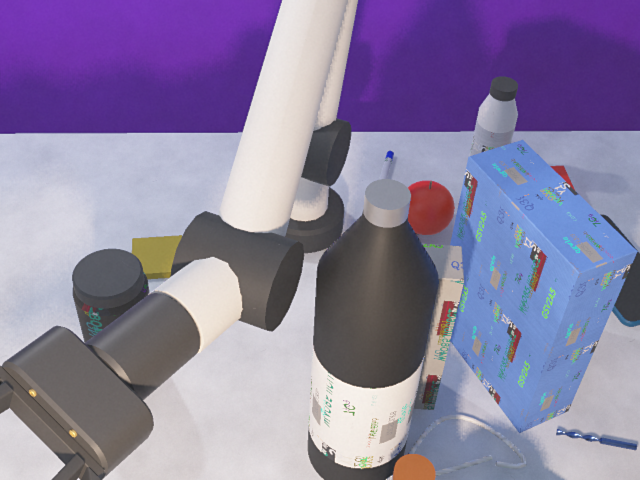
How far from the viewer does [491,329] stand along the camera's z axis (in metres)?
0.790

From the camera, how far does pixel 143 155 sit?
3.479ft

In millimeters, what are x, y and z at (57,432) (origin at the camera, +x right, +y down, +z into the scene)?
(-153, 112, 501)

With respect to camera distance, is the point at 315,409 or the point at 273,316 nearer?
the point at 273,316

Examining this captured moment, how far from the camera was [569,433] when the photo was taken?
0.799 metres

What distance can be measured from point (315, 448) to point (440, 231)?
323 mm

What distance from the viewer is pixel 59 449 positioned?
20.00 inches

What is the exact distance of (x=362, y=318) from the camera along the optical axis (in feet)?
1.932

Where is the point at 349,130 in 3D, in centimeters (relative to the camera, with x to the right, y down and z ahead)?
(3.1, -11.4, 89.8)

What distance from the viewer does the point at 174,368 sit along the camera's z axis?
560mm

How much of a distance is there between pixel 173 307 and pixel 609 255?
332 mm

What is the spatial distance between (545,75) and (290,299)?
77.0 cm

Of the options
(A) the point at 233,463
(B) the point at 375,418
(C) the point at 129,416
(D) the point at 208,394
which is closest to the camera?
(C) the point at 129,416

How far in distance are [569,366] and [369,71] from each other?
2.055 feet

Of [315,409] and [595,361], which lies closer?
[315,409]

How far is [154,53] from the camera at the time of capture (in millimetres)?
1206

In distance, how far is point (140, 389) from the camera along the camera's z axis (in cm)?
53.5

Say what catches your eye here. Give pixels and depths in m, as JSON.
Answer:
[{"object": "bottle", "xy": [369, 339], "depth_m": 0.602}]
